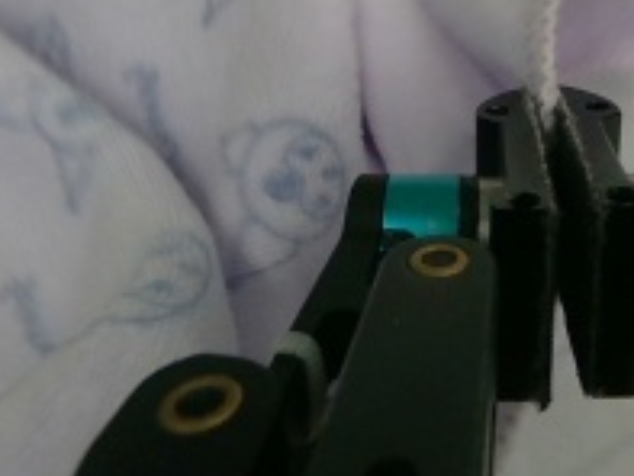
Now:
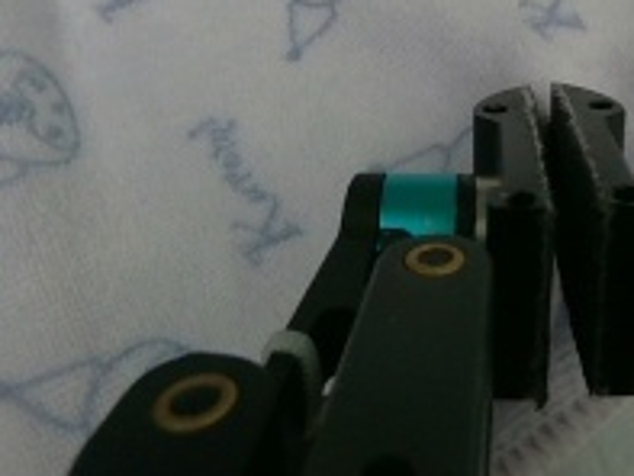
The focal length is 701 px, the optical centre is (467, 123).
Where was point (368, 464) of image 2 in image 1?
on the gripper
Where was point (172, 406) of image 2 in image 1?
on the gripper
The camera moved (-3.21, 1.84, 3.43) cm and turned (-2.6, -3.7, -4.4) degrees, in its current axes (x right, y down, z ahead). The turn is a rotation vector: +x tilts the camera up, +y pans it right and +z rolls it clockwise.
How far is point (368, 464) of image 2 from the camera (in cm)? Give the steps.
In image 1: it moves with the camera, so can't triangulate
Estimated depth ≈ 4.9 cm
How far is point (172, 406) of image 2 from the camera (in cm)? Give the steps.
In image 1: it moves with the camera, so can't triangulate
Estimated depth ≈ 5.7 cm
